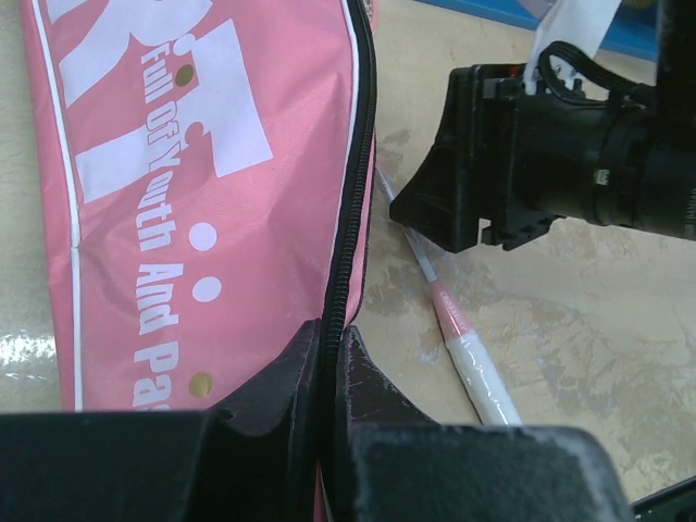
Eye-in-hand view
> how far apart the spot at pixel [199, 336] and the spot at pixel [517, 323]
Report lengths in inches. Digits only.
10.9
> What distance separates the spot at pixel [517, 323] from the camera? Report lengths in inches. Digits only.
14.0
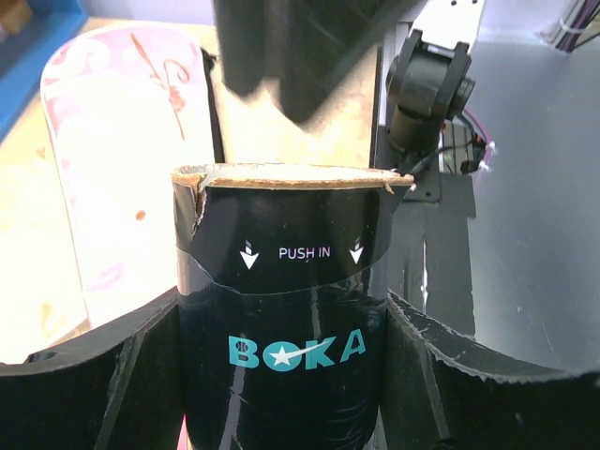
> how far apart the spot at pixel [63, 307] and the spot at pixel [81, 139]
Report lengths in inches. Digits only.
8.6
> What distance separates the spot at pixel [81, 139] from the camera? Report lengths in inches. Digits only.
18.5
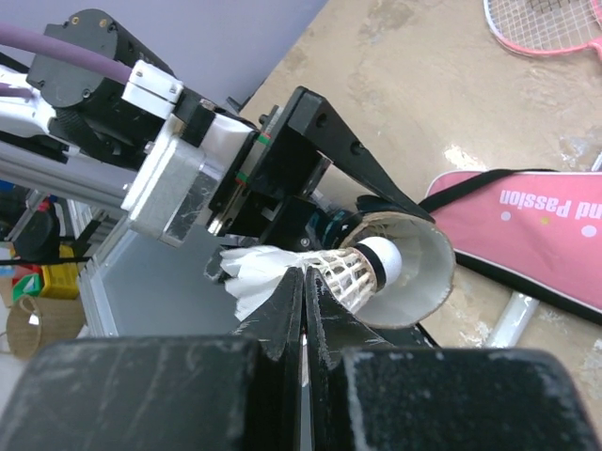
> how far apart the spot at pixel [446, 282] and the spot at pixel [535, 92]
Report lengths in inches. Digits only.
14.5
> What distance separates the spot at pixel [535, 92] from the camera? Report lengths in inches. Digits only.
17.5
